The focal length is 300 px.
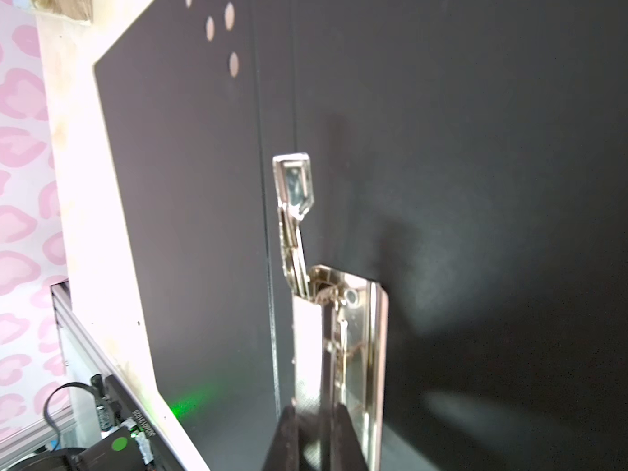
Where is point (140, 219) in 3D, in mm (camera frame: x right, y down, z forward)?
(-152, -12, 266)

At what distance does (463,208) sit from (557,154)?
2.1 cm

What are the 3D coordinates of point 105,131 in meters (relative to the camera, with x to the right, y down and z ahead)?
(-0.197, -0.091, 0.290)

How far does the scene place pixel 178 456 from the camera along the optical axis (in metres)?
0.33

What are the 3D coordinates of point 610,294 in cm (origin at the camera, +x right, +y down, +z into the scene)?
(6.3, 1.2, 6.4)

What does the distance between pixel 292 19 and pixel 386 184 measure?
0.06m

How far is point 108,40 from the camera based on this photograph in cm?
25.6

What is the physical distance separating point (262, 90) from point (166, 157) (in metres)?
0.11

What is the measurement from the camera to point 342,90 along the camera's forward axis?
0.316 ft

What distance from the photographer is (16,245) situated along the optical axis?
0.47 m

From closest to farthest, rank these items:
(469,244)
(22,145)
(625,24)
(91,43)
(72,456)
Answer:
(625,24) → (469,244) → (91,43) → (72,456) → (22,145)

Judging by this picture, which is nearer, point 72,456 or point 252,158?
point 252,158

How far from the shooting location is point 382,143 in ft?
0.29

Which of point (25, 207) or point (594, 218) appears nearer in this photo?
point (594, 218)

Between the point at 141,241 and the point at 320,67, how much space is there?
0.25m

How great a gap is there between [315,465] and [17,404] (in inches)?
29.92

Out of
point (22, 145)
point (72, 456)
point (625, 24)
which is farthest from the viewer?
point (22, 145)

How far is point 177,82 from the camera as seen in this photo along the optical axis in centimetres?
17.5

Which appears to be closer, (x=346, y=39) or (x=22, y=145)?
(x=346, y=39)

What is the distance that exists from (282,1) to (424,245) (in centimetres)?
8.9

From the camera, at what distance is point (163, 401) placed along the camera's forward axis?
1.086 ft

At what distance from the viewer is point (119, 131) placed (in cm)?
26.0

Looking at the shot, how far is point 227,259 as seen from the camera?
16.6cm
